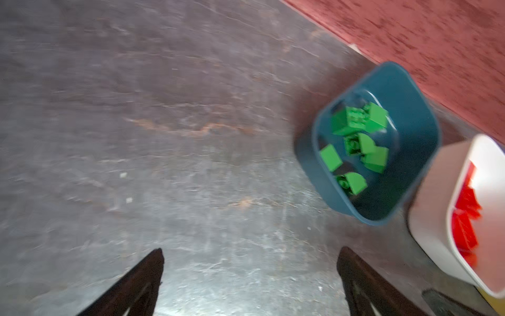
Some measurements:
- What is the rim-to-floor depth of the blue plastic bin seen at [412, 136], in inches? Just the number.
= 2.5
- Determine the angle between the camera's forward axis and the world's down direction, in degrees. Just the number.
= 20
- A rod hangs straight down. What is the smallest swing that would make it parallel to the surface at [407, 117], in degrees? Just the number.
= 6
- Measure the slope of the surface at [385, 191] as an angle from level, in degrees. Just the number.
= 84
